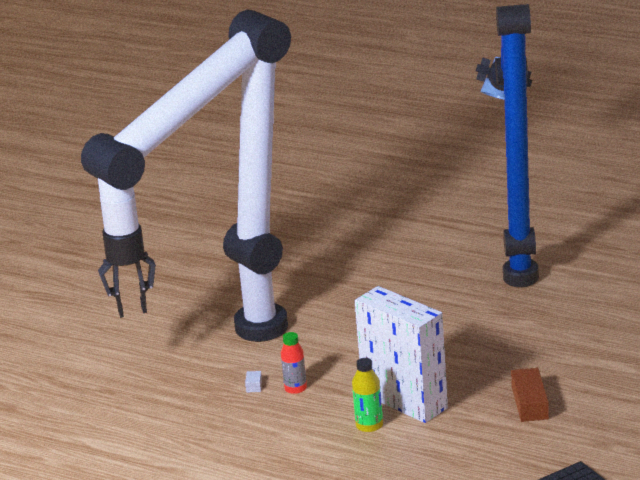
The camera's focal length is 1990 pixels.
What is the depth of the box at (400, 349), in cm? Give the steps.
True span ≈ 23.3 cm
Edges: (397, 294), (404, 413)
Span in the image = √((404 - 397)² + (413 - 294)²) = 119 px
Distance from the camera = focal length × true span / span in the image = 1990 × 23.3 / 119 = 389.6 cm
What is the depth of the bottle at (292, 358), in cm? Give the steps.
True span ≈ 12.7 cm
Edges: (290, 332), (296, 393)
Span in the image = √((296 - 290)² + (393 - 332)²) = 61 px
Distance from the camera = focal length × true span / span in the image = 1990 × 12.7 / 61 = 414.3 cm
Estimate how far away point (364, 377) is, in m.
3.73
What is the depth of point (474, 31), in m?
5.41
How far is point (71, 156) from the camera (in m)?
4.93
